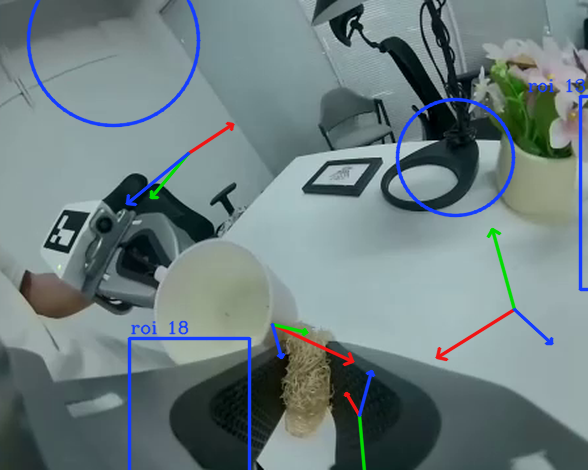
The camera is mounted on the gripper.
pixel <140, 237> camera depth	173 mm
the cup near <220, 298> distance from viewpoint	136 mm
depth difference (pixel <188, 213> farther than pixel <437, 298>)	1173 mm
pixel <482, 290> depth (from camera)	142 mm
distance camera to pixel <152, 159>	1365 mm
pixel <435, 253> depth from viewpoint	197 mm
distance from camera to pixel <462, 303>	147 mm
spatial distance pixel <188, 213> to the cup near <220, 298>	1402 mm
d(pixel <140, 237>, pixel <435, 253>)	317 mm
